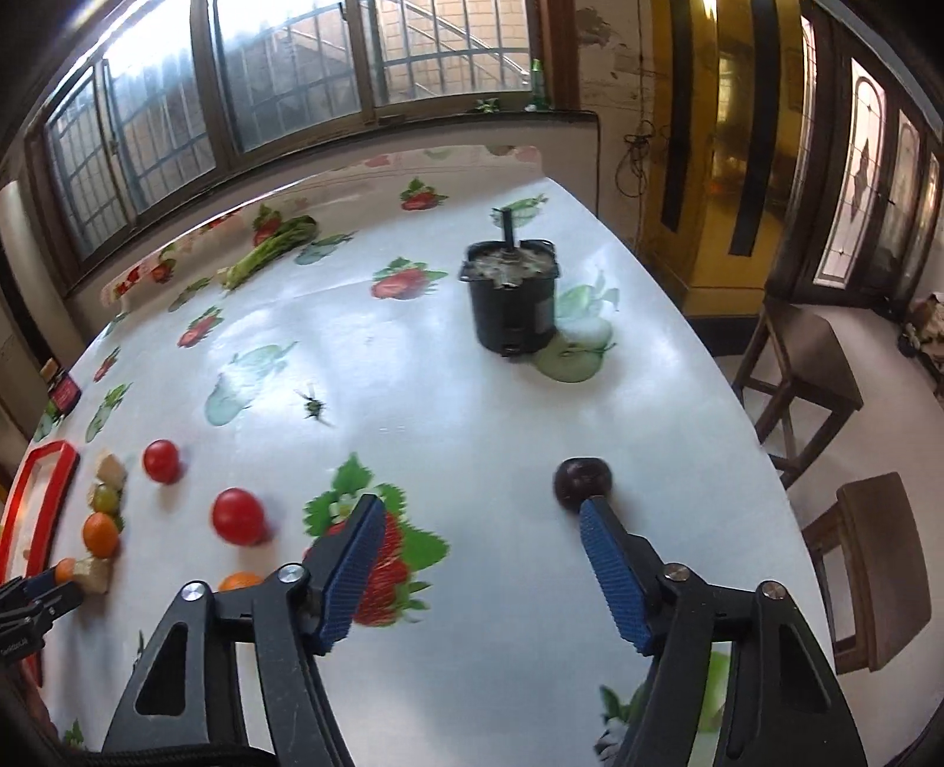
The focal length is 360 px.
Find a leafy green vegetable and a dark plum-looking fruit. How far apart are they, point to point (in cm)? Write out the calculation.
Leafy green vegetable: at (275, 251), depth ~ 42.0 cm
Dark plum-looking fruit: at (582, 481), depth ~ 15.4 cm
Offset across the image ~ 42.1 cm
Depth offset = 42.0 - 15.4 = 26.6 cm
Total distance = sqrt(offset across the image**2 + depth offset**2) = sqrt(42.1**2 + 26.6**2) = 49.8 cm
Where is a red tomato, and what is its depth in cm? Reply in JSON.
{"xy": [238, 515], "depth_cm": 14.9}
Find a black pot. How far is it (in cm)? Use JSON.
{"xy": [512, 307], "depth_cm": 21.2}
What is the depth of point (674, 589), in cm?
6.7
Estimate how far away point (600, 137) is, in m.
0.968
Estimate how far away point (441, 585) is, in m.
0.147
